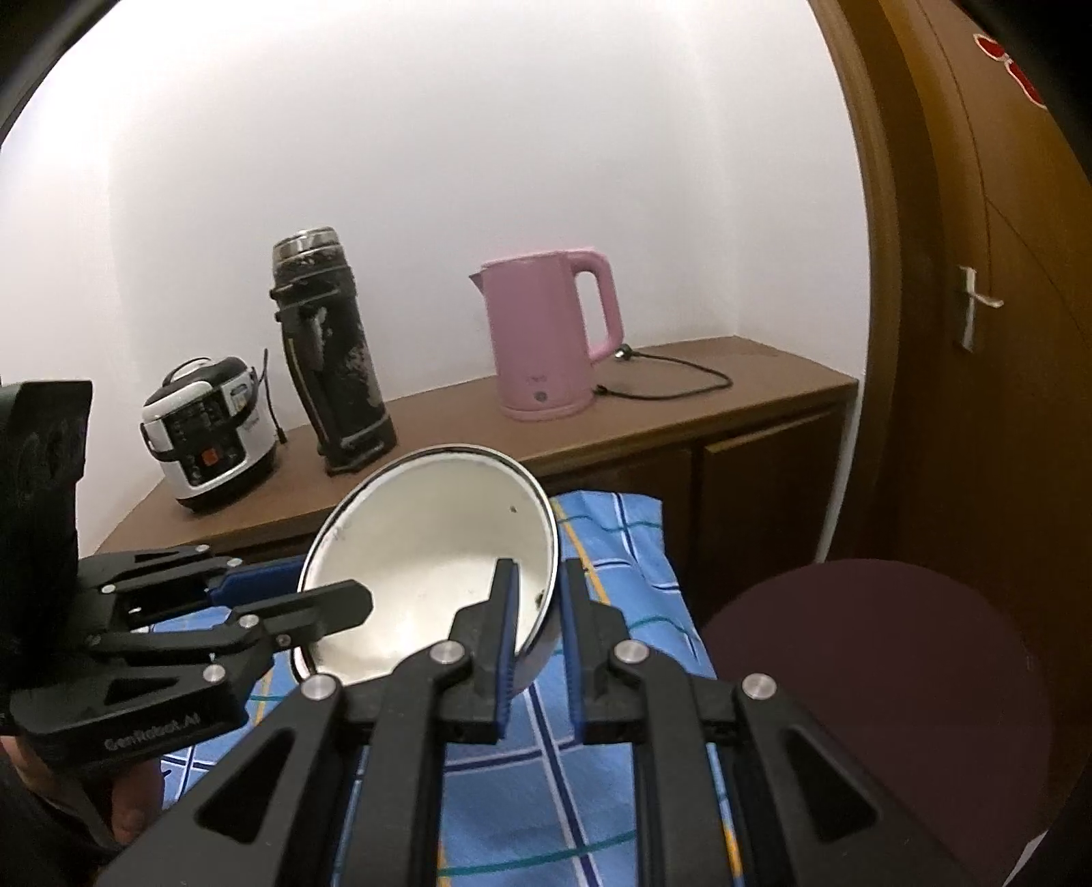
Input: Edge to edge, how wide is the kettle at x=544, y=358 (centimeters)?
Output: 19 cm.
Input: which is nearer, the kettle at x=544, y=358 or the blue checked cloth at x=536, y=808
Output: The blue checked cloth.
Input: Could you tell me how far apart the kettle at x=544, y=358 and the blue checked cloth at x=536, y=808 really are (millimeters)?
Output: 506 mm.
